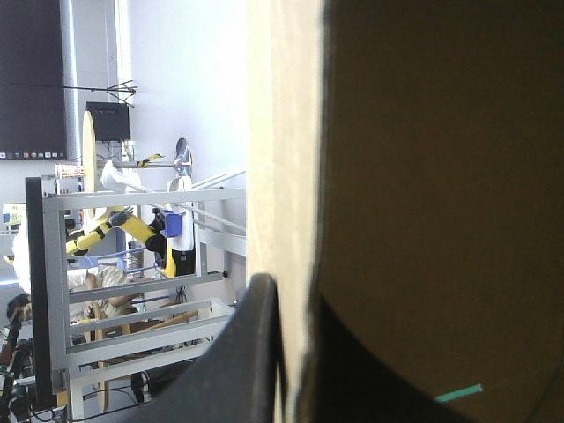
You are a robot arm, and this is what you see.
Question: Which has more distance from the camera: the surface at (x=82, y=93) or the surface at (x=230, y=351)?
Answer: The surface at (x=82, y=93)

Question: the depth at the surface at (x=122, y=83) in m? Roughly is fine.
Answer: 4.1 m

Question: Is the surface at (x=129, y=81) set back farther from the camera than the surface at (x=349, y=397)? Reply YES or NO.
Answer: YES

Question: How far is the surface at (x=122, y=83) to the surface at (x=55, y=55) in m? Roughly is fine.
Answer: 0.6 m

Question: Checking: how far is the surface at (x=230, y=351) from the surface at (x=82, y=93) in m? Roughly is fine.
Answer: 4.4 m

Question: Looking at this photo, what's the depth of the surface at (x=55, y=55) in m? Roughly is fine.
Answer: 3.9 m

Question: Please verify whether the lens is less than 0.1 m from the surface at (x=247, y=358). Reply YES or NO.
Answer: YES

Question: I'm wondering how far the surface at (x=349, y=397) is from the surface at (x=129, y=81). [m] Roughly is fine.
Answer: 4.3 m

